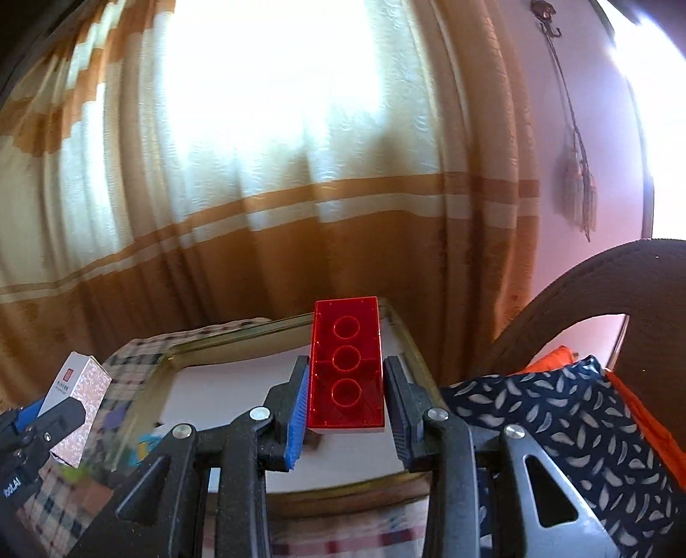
Depth reading at the point at (x=190, y=269)?
Answer: 56.9 centimetres
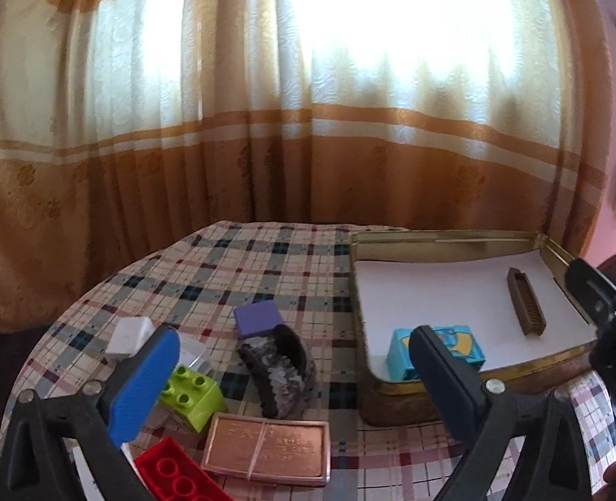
Depth reading at the point at (x=456, y=231)?
Answer: 30.6 centimetres
